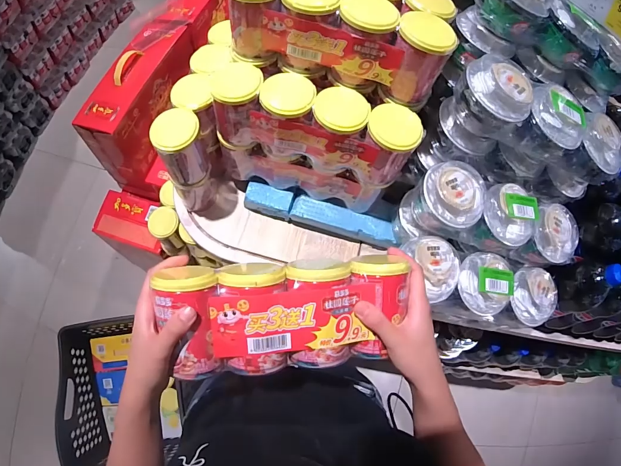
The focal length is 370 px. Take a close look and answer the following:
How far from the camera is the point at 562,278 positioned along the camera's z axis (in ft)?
1.547

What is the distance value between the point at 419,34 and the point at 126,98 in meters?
0.592

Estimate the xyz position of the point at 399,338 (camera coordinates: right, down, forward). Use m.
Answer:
(0.087, 0.102, 0.338)

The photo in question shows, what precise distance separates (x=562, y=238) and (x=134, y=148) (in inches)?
33.24

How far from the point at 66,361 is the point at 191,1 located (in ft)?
3.448

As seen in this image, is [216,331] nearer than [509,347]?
Yes

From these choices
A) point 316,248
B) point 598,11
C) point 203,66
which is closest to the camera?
point 598,11

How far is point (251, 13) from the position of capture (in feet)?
1.187

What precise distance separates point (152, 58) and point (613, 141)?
870 mm

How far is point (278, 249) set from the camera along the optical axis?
0.603m

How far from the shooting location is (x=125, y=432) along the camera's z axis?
30.0cm

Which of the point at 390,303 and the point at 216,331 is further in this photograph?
the point at 390,303

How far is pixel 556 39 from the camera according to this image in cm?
33.5

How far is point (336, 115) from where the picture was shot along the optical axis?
40.6 centimetres

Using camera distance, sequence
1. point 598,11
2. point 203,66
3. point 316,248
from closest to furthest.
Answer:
point 598,11
point 203,66
point 316,248

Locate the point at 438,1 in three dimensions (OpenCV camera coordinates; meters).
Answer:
(0.154, -0.271, 0.350)

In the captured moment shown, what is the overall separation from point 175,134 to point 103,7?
1.943m

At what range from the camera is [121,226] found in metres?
0.809

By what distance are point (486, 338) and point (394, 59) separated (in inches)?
25.02

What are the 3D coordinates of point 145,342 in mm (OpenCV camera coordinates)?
(-153, 104, 308)

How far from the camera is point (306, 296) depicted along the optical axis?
1.121 feet

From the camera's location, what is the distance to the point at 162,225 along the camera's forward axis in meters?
0.692
